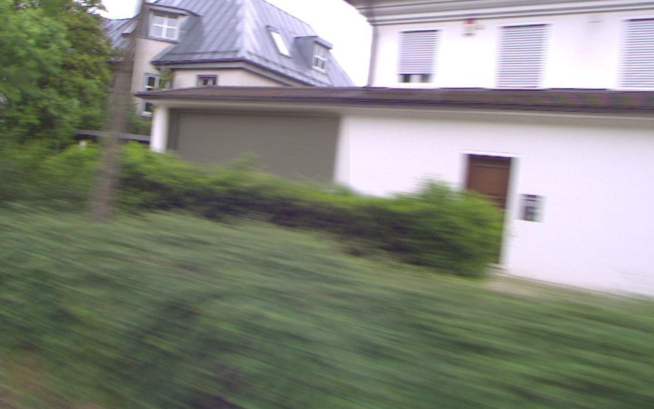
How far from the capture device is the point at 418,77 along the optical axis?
14523 mm

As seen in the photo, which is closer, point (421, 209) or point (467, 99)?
point (421, 209)

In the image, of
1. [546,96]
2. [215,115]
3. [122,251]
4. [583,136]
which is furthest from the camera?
[215,115]

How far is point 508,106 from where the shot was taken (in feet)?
37.0

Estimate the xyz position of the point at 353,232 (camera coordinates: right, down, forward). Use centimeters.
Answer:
(32, 32, 691)

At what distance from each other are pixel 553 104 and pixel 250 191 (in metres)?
6.87

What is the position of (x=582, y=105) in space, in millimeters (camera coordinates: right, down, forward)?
(4812, -1801, 10939)

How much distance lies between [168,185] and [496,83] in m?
8.58

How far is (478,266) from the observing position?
6448mm

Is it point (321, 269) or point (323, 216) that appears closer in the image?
point (321, 269)

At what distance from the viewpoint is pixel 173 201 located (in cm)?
818

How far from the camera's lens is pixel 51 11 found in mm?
7646

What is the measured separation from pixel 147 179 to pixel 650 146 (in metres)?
8.76

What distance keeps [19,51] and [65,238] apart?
16.1m

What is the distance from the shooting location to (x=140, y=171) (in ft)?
27.9

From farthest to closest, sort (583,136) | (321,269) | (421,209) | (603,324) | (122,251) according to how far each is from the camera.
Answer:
(583,136) > (603,324) > (421,209) > (122,251) > (321,269)

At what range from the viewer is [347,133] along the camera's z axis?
44.9ft

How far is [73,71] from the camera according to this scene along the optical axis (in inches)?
868

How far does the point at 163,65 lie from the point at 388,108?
1393 cm

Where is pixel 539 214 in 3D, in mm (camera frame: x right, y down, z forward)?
(4121, 177, 11296)

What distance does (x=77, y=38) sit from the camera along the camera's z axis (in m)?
21.0

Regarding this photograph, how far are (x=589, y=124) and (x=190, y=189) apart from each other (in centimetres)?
766
